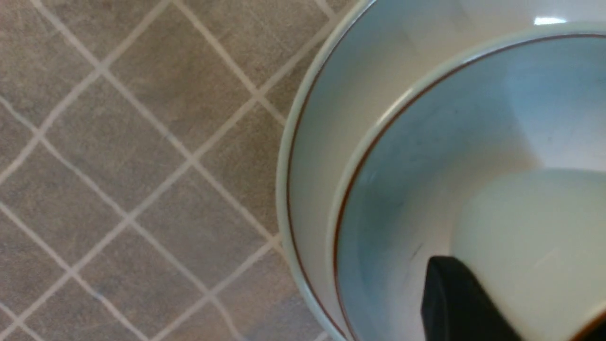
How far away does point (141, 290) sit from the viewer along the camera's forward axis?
0.195 metres

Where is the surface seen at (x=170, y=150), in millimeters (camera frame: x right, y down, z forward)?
(-58, -11, 178)

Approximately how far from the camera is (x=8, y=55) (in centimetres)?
17.2

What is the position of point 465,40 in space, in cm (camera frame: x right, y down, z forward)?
(5.4, -4.8, 15.2)

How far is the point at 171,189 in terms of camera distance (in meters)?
0.182

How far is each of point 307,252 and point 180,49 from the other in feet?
0.306

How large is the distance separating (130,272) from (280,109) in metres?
0.100

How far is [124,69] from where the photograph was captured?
170 millimetres

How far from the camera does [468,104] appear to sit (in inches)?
6.11

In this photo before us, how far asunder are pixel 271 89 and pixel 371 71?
40 millimetres

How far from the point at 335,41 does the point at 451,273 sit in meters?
0.094

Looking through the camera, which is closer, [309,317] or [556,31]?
[556,31]

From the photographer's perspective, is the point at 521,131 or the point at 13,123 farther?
the point at 13,123

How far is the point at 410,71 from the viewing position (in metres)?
0.155

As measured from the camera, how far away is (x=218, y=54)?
16.7 cm

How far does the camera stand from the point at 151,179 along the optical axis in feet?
0.595

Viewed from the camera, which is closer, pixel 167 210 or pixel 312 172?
pixel 312 172

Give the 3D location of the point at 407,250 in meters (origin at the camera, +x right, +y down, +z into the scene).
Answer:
(0.037, 0.028, 0.167)

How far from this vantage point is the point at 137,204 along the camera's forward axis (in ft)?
0.606

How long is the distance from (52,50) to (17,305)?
0.394ft

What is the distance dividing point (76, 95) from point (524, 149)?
175mm
